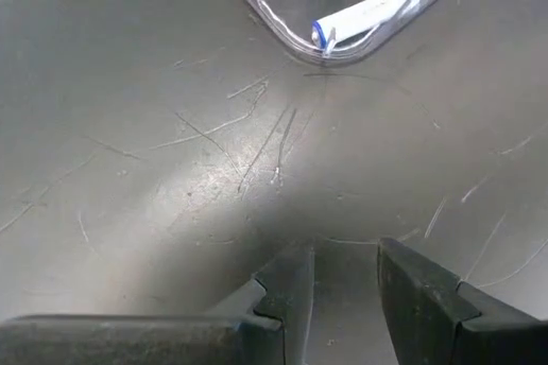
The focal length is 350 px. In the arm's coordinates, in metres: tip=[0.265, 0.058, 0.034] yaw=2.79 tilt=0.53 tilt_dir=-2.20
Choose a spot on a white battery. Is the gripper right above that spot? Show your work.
White battery: pixel (354, 20)
Where the gripper would land: (325, 253)
Error right in the image ~ 0.008 m
Error up in the image ~ 0.092 m
Image right, in the arm's axes = (cos(yaw), sin(yaw)) = (cos(2.79), sin(2.79)) = (-0.939, 0.344)
Image up, in the arm's axes = (-sin(yaw), cos(yaw)) = (-0.344, -0.939)
Move = error right * image right + error up * image up = 0.008 * (-0.939, 0.344) + 0.092 * (-0.344, -0.939) = (-0.039, -0.084) m
New position = tip + move = (0.265, 0.058) + (-0.039, -0.084) = (0.226, -0.026) m
Length of the move = sqrt((-0.039)**2 + (-0.084)**2) = 0.093 m
Lined up (within 0.02 m)? 0.093 >= 0.02, so no
